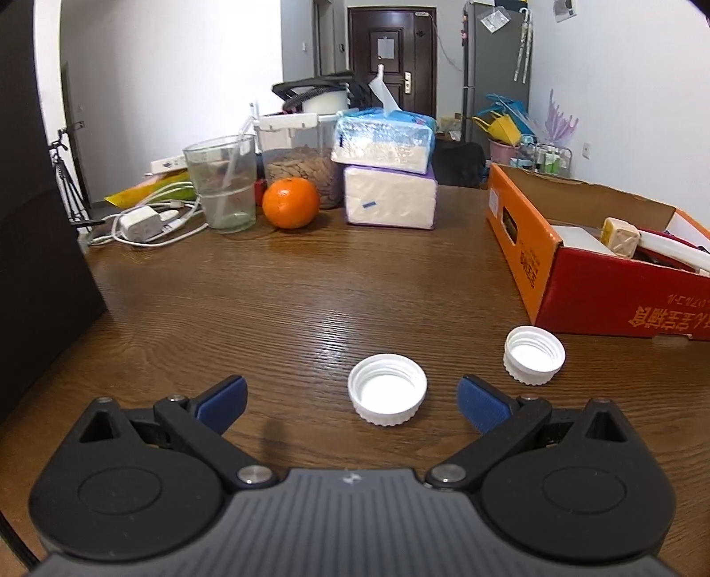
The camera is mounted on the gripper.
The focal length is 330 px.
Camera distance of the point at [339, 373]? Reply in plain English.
Around 7.8 in.
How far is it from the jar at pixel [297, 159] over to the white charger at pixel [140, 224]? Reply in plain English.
Around 8.7 in.
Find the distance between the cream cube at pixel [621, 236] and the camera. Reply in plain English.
Its depth is about 11.6 in.
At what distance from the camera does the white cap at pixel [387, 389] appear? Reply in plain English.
I'd say 6.7 in.
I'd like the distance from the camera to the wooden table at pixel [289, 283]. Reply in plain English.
That's 11.0 in.
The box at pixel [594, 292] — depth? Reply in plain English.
Looks like 7.4 in.
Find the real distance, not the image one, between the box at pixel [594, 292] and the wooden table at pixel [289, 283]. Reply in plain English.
About 9.5 in, straight-line.
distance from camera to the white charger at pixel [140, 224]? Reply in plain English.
13.9 in from the camera.
